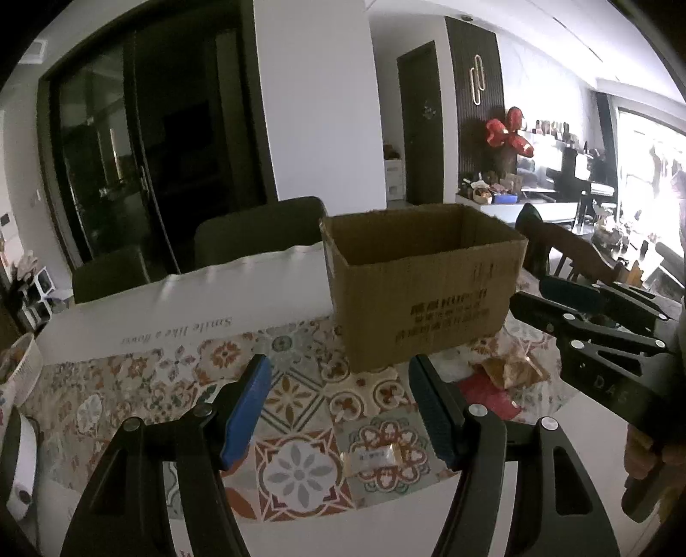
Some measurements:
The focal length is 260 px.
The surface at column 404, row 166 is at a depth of 3.26 metres.
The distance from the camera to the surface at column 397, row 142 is 3.25 metres.
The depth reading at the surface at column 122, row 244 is 1.25 metres.
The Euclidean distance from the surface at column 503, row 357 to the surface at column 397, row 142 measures 3.75 metres.
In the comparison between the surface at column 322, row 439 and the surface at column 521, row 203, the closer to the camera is the surface at column 322, row 439.
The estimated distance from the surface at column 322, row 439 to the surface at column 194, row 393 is 0.19 metres.
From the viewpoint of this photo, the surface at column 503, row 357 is 0.27 metres away.
